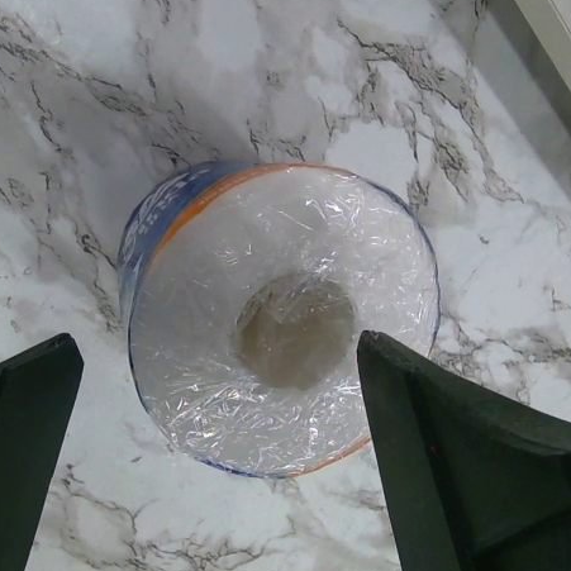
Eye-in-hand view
Tell me how much farther the gripper must advance to line up with the roll at pixel x=260, y=267. [mm] The roll at pixel x=260, y=267: 14 mm.
Which way, and how far, should the hand shift sideways to be centered on the roll at pixel x=260, y=267? [mm] It comes to 13 mm right.
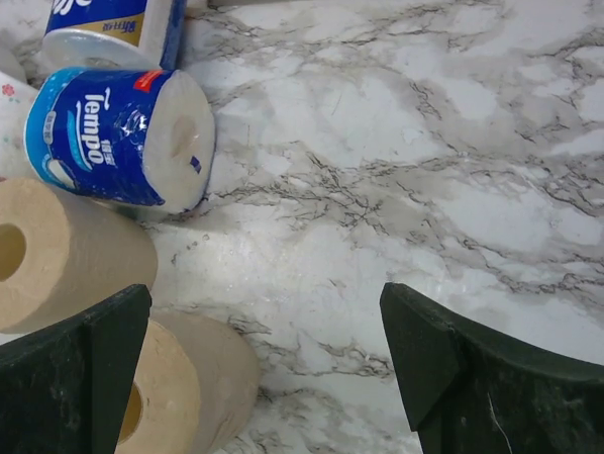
Tell me how much farther the gripper must advance to line up with the tan-brown paper towel roll at pixel x=43, y=253. [mm] The tan-brown paper towel roll at pixel x=43, y=253: 85 mm.
Which way, and how far, should the hand shift sideways to be centered on the tan-brown paper towel roll at pixel x=43, y=253? [mm] It comes to 153 mm left.
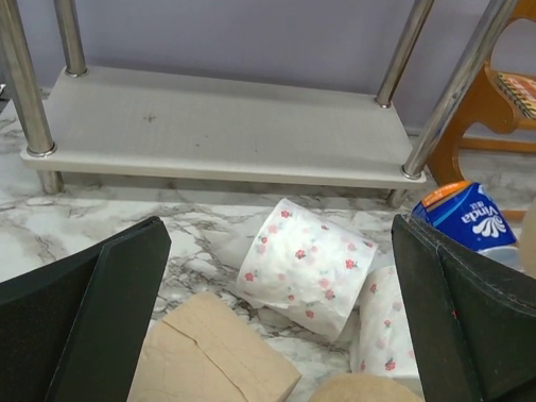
Tell me how much farther the gripper must advance to line up with the shelf leg at pixel x=20, y=78. [mm] The shelf leg at pixel x=20, y=78: 249 mm.
Which way, and how far, should the hand shift sideways to be centered on the shelf leg at pixel x=20, y=78? [mm] It comes to 261 mm left.
